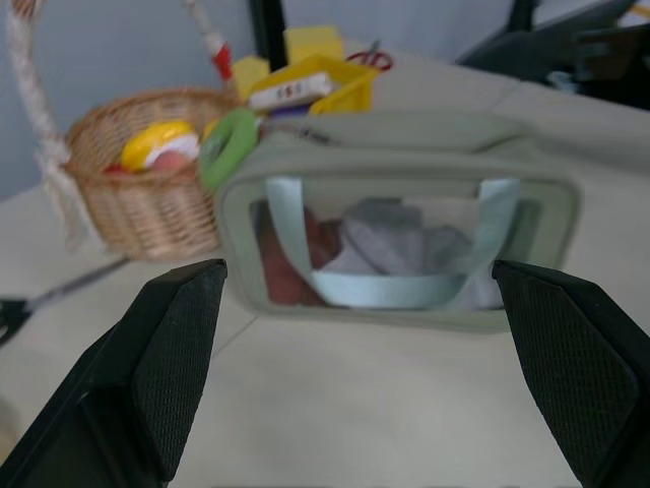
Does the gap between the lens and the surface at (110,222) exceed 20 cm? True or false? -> true
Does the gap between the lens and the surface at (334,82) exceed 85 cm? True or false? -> false
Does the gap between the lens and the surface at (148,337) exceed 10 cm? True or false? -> false
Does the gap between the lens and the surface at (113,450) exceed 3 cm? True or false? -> true
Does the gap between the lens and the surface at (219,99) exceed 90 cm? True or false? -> false
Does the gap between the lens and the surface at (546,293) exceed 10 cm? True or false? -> false
